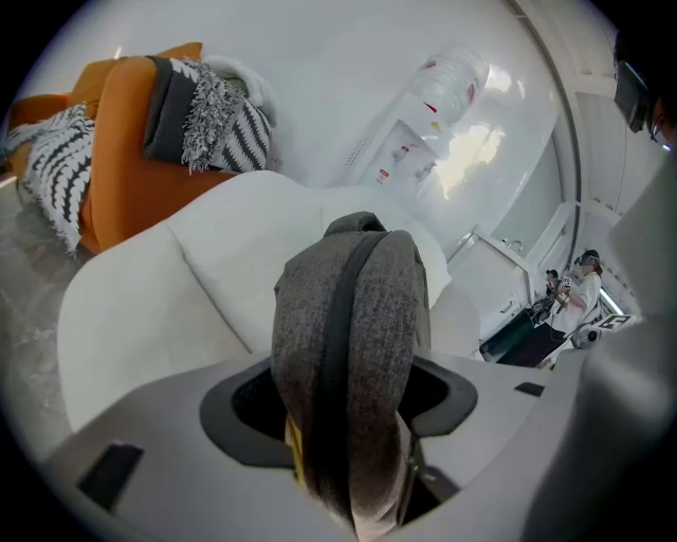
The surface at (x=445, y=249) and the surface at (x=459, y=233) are 15.4 centimeters apart.
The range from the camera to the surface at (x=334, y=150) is 62.4 centimeters.
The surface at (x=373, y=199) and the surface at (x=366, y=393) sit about 36.9 centimeters from each other.
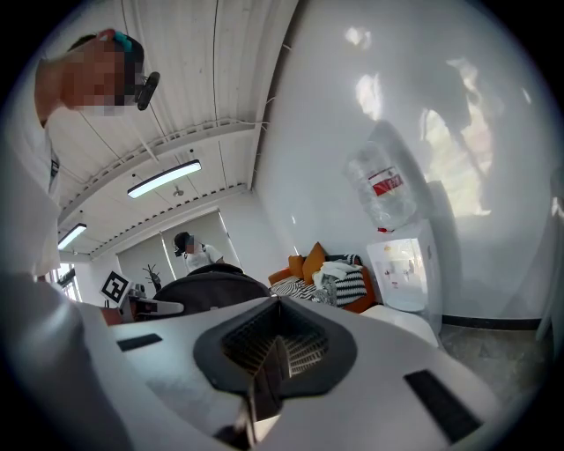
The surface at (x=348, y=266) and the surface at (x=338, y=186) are 68.9 centimeters apart.
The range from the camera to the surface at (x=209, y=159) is 198.3 centimeters.
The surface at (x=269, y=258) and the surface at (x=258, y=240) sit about 48.7 centimeters from each other.
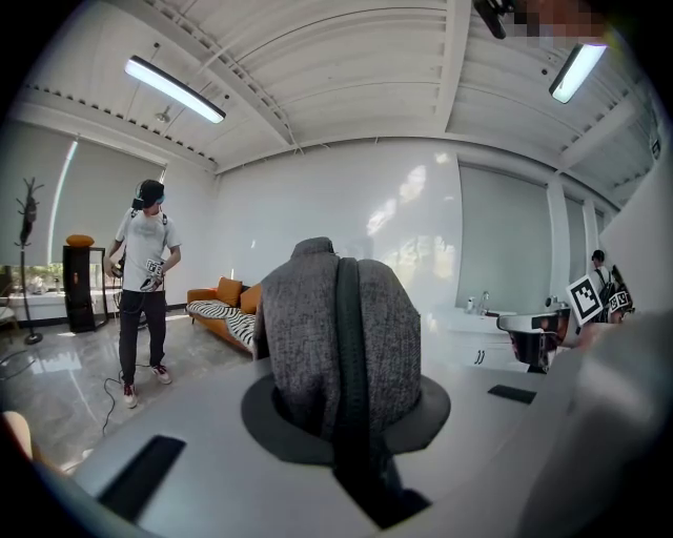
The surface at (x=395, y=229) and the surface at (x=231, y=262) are 242.3 centimeters apart.
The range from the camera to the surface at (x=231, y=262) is 227.7 centimeters.
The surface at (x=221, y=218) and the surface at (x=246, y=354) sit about 232.7 centimeters from each other.
